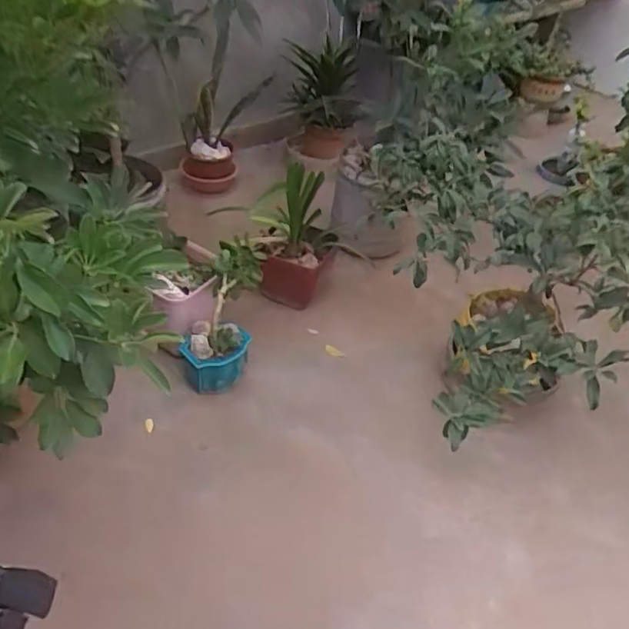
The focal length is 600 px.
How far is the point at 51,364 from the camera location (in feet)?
2.082

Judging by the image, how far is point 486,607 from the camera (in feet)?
4.459

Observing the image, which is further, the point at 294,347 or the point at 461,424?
the point at 294,347

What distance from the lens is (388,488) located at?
1572mm

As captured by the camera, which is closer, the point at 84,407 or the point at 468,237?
the point at 84,407

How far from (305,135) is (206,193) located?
52.9 cm

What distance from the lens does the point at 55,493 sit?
140.5 cm

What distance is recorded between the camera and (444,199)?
1246 mm

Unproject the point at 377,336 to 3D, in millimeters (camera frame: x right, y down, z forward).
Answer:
(206, 72, 1973)

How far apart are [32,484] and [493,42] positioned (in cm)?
168.2

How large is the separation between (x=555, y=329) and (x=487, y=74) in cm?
74.5

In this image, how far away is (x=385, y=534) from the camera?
58.39 inches

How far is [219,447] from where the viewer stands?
5.350 ft

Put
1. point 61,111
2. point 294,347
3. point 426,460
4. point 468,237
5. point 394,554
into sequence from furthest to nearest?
point 294,347, point 426,460, point 394,554, point 468,237, point 61,111

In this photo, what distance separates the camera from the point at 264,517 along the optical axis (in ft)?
4.968

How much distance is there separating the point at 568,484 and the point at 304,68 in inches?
78.07

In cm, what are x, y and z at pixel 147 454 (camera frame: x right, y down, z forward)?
(-43.5, 36.5, 156.1)

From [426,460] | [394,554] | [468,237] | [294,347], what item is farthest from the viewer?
[294,347]

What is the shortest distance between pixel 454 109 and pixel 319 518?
46.73 inches

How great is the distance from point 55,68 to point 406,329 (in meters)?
1.446

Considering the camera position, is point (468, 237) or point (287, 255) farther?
point (287, 255)

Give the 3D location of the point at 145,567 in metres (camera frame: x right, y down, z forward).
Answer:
(-0.385, 0.577, 1.371)

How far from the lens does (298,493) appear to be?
1.562 meters
